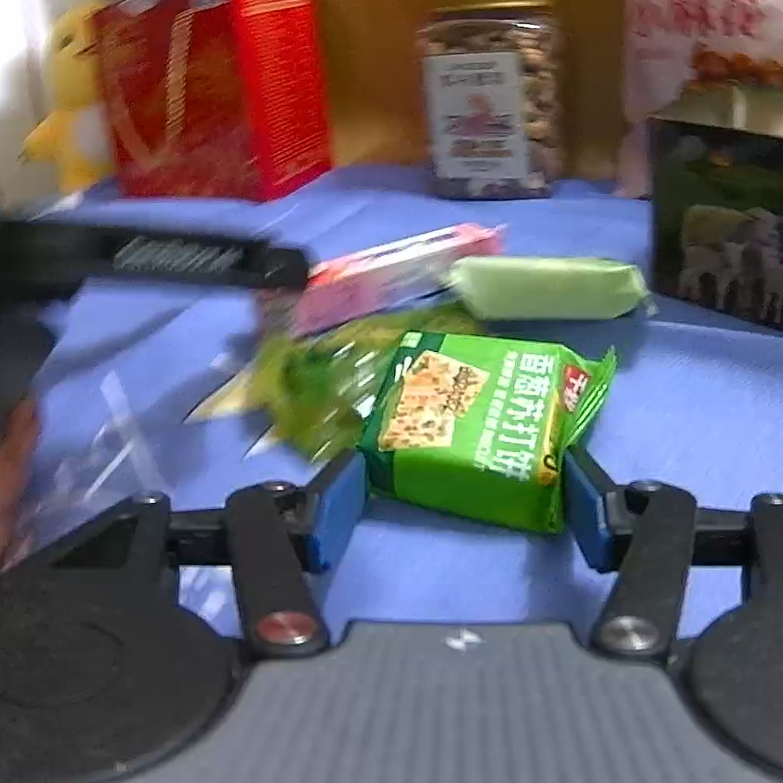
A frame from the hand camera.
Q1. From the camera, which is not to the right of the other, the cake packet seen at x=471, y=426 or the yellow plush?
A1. the yellow plush

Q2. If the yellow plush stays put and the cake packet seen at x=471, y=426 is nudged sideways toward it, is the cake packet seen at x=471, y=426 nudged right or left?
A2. left

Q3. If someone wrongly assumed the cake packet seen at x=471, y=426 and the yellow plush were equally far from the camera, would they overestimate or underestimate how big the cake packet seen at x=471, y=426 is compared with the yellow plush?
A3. overestimate

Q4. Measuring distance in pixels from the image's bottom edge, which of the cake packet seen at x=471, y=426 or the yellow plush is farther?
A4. the yellow plush

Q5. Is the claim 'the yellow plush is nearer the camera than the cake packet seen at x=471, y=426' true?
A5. no

